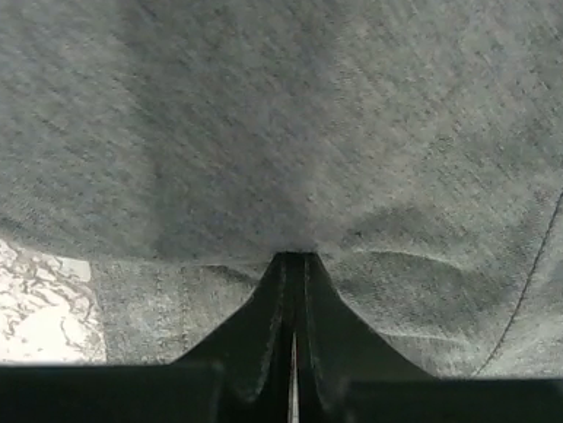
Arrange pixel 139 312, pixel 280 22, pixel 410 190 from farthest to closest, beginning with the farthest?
pixel 139 312, pixel 410 190, pixel 280 22

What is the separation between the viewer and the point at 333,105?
0.381ft

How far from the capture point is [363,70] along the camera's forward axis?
11.2 cm

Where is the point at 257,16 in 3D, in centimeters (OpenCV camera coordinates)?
(-0.4, -3.6, 10.5)

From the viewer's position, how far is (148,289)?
0.15 meters

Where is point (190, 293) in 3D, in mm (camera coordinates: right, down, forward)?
(-24, 22, 152)

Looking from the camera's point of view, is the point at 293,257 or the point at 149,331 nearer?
the point at 293,257

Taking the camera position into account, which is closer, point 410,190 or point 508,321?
point 410,190

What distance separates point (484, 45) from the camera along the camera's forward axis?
112 millimetres

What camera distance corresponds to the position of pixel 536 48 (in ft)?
0.37

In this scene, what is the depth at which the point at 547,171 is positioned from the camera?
130 mm

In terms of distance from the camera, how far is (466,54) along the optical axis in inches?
4.43

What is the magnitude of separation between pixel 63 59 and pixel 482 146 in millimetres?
89

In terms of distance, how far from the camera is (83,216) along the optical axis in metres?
0.13

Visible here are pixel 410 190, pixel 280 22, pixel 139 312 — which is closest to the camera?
pixel 280 22

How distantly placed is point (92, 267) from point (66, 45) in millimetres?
61

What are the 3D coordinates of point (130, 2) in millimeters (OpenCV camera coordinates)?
(-27, -38, 102)

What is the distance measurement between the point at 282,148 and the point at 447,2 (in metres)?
0.04

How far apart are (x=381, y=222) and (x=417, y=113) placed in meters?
0.03

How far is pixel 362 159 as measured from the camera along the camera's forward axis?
0.12 meters

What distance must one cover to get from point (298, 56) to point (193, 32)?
2.0cm

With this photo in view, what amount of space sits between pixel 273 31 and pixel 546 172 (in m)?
0.07

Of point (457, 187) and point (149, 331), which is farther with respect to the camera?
point (149, 331)
